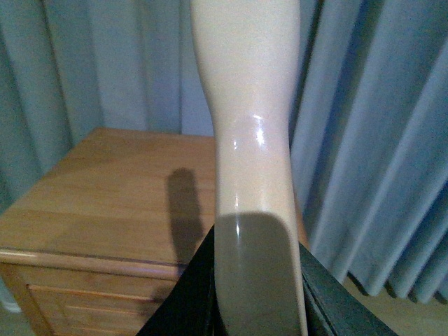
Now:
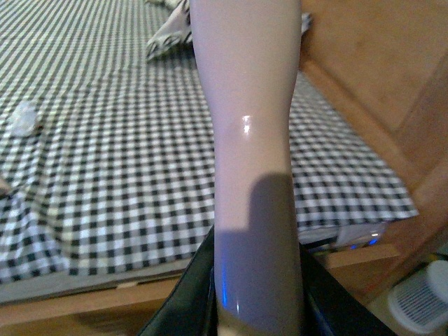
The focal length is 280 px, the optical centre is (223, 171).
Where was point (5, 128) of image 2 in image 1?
out of view
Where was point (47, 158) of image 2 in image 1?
out of view
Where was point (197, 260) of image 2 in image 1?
on the gripper
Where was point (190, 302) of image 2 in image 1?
on the gripper
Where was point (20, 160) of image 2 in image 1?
out of view
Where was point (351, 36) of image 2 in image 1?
hidden
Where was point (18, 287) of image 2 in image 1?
out of view
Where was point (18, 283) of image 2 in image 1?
out of view
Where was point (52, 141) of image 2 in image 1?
out of view
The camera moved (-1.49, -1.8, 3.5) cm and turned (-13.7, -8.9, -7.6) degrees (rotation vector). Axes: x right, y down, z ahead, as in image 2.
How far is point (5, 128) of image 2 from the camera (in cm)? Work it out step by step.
Same point in image 1: out of view, so can't triangulate
Estimated depth ≈ 47.9 cm
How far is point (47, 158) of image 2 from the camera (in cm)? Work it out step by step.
Same point in image 1: out of view, so can't triangulate
Estimated depth ≈ 43.2 cm
